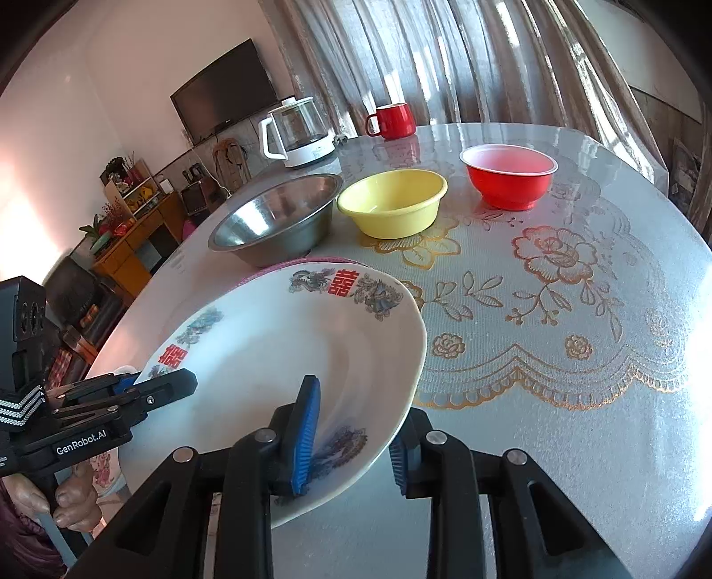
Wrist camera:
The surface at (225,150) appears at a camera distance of 1.881 m.
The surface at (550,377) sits 0.132 m from the camera.
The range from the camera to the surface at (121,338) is 0.338 m.
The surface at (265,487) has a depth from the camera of 0.060 m.
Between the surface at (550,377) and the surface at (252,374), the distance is 0.202 m.
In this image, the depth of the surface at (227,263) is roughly 0.358 m.
